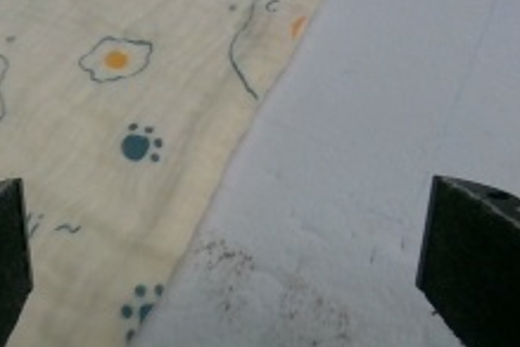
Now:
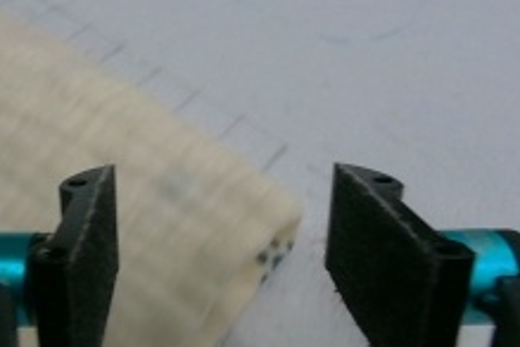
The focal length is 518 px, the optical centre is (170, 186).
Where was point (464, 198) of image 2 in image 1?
[356, 178]
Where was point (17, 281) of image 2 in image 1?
on the gripper
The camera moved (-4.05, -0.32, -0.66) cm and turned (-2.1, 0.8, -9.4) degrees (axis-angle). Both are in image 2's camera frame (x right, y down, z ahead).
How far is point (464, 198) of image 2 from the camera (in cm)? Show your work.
Same point in image 1: (356, 178)
Lens distortion: small
With the camera's turn undone = (356, 178) rotated by (2.1, -0.8, 9.4) degrees = (348, 189)
Parallax in x = 348 - 464 = -116 px
Pixels from centre = 348 - 170 = 178 px
Depth = (focal length * move right - pixels from centre * move ahead) / parallax = (518 * (-4.05) - 178 * (-0.66)) / (-116) = (-2097.9 - (-117.48)) / (-116) = -1980.42 / (-116) = 17.1 cm
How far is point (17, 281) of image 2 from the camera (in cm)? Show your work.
Same point in image 1: it moves with the camera, so can't triangulate
Estimated depth ~ 7.5 cm
